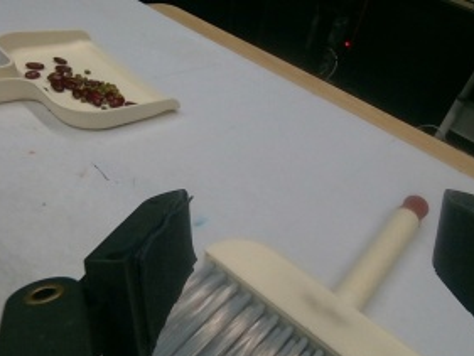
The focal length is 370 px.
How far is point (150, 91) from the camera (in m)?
0.373
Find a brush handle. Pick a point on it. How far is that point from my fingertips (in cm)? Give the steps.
Where the fingertips would meet: pixel (313, 223), depth ≈ 11.2 cm
Brush handle: pixel (355, 291), depth ≈ 22.2 cm
Forward = object depth - fingertip depth = 22.2 - 11.2 = 11.0 cm
Right of the fingertips ≈ 3.4 cm
Down from the fingertips ≈ 4.7 cm
Distance = √(forward² + right² + down²) = √(11.0² + 3.4² + 4.7²) = 12.4 cm
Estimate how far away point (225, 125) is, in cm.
36.2
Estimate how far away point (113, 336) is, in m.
0.069
